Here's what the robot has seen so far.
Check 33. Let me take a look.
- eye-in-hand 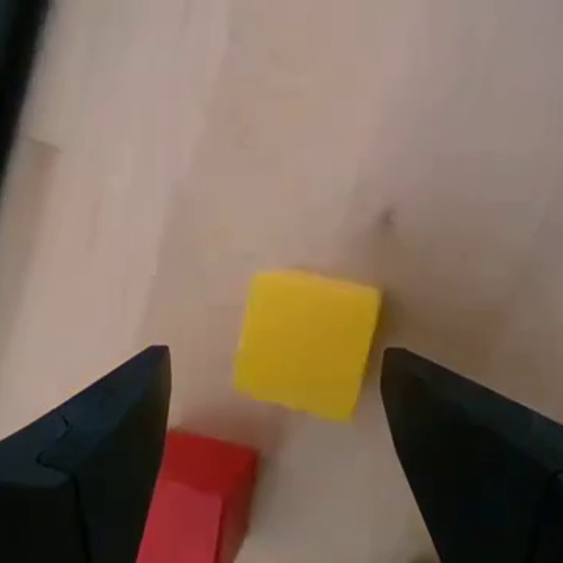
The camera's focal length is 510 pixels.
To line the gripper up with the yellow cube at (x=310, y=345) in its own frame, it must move 0.6cm up.
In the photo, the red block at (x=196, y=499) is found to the left of the gripper.
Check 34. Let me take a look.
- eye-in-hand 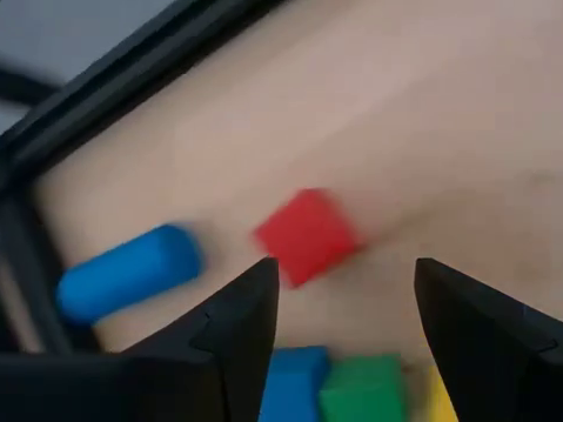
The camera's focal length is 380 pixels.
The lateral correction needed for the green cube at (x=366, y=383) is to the right.
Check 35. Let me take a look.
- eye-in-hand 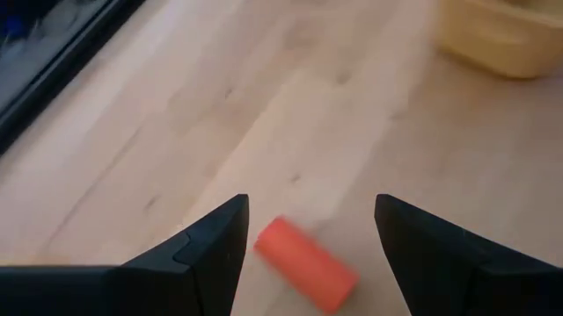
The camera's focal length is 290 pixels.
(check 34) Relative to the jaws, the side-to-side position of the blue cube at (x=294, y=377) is 1.6cm to the left.
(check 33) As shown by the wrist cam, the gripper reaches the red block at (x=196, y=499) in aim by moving down.
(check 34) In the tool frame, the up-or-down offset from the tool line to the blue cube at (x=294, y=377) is 5.6cm down.
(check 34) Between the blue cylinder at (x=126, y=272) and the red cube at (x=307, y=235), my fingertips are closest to the red cube.
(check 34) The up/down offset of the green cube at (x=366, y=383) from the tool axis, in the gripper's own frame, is 5.5cm down.
